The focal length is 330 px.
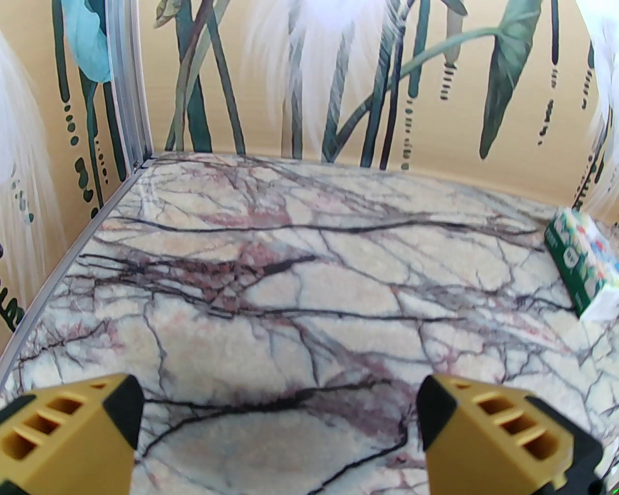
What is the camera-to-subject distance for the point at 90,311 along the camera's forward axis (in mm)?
222

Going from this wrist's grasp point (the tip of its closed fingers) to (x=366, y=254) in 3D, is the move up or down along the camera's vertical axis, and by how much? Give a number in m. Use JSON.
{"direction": "up", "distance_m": 0.031}

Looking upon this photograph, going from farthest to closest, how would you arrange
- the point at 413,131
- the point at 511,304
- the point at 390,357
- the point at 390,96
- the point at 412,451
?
the point at 413,131
the point at 390,96
the point at 511,304
the point at 390,357
the point at 412,451

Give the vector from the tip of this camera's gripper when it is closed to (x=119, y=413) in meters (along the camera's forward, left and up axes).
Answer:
(-0.017, 0.042, -0.006)

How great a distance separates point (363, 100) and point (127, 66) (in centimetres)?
32.9

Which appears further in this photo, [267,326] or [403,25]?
[403,25]

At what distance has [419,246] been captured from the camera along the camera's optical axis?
295 millimetres

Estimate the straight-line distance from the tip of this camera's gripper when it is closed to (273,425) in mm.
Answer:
102

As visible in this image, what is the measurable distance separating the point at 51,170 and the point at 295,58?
326 millimetres

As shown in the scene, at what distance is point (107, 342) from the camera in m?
0.203

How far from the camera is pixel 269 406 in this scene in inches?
7.05

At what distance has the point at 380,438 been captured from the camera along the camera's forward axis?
0.526 ft

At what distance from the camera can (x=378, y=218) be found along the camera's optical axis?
0.325 metres

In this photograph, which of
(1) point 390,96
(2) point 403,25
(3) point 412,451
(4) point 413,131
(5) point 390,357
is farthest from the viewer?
(4) point 413,131

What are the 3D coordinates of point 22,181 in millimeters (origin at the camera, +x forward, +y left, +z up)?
(248, 270, 59)

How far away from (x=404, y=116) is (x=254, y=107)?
7.93 inches

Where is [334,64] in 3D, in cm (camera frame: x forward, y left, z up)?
(35.6, -6.8, 21.7)

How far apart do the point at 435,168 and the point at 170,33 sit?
420 millimetres

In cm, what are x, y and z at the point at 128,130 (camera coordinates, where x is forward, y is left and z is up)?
(42.6, 22.9, 16.1)

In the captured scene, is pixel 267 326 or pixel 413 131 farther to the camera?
pixel 413 131

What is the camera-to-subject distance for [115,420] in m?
0.072

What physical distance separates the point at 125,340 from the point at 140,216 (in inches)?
5.94

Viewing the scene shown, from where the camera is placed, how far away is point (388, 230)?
311 millimetres

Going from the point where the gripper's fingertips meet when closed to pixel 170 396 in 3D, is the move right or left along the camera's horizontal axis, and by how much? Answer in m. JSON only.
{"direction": "left", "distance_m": 0.065}

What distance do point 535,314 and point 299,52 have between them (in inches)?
15.67

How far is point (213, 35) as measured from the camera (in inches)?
13.73

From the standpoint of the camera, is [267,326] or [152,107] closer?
[267,326]
